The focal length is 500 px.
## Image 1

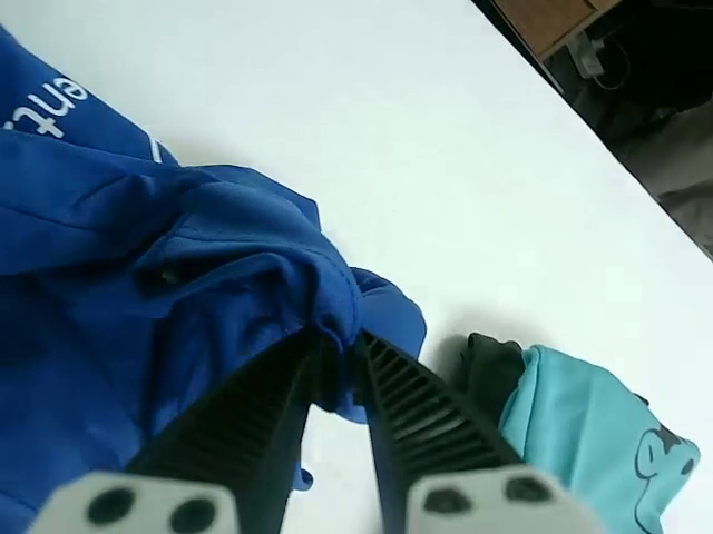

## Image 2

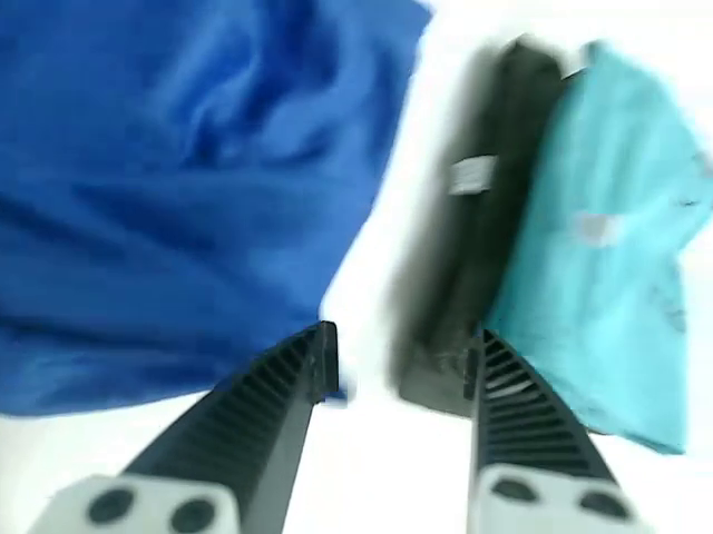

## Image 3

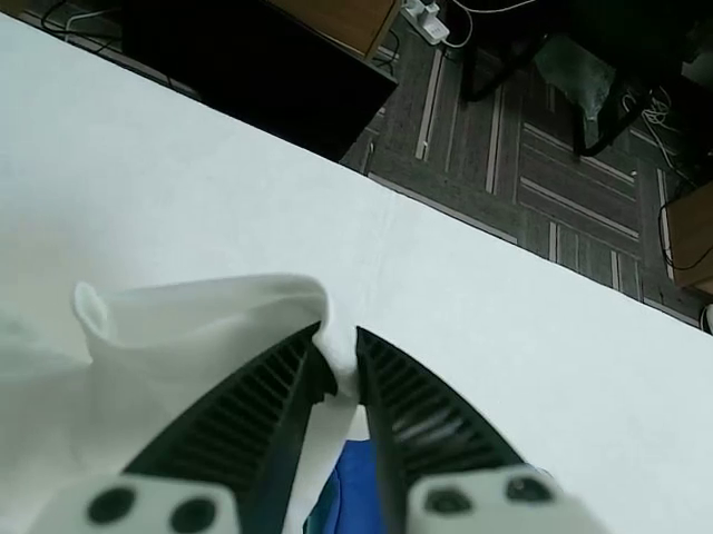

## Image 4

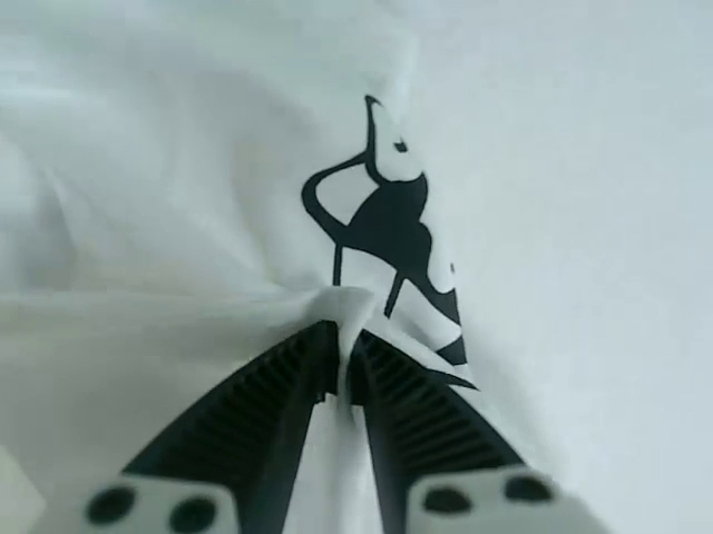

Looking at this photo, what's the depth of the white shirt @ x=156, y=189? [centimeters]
14.1cm
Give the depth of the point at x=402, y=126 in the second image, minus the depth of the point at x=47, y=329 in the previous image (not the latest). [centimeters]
-5.0cm
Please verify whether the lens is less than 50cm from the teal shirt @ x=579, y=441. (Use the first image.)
Yes
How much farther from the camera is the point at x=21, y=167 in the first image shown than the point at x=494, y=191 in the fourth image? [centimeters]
2.3cm
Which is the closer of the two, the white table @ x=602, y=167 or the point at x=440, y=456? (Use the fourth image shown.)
The point at x=440, y=456
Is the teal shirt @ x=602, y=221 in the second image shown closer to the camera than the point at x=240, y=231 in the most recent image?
No
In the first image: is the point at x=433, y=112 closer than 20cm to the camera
No
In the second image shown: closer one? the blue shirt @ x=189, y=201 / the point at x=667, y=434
The blue shirt @ x=189, y=201
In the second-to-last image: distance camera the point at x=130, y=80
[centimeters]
35.2cm
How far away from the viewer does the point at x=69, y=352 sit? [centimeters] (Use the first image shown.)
18.1cm
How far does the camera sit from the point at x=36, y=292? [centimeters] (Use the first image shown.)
18.3cm
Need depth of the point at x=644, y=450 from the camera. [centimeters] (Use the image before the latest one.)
39.4cm
